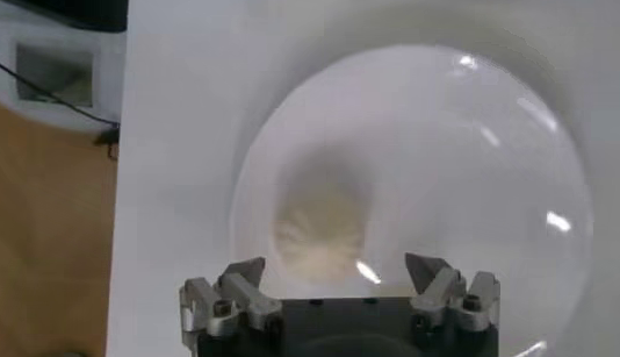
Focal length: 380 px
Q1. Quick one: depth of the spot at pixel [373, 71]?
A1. 0.336m

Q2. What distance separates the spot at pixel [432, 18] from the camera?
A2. 0.353m

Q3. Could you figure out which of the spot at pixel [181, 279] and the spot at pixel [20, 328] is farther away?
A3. The spot at pixel [20, 328]

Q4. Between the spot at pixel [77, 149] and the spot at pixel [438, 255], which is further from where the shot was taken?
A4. The spot at pixel [77, 149]

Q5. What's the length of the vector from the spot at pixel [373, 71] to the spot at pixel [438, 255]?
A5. 0.179m

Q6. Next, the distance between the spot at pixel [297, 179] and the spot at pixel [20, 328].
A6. 1.227m

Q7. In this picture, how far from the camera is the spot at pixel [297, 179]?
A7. 0.349m

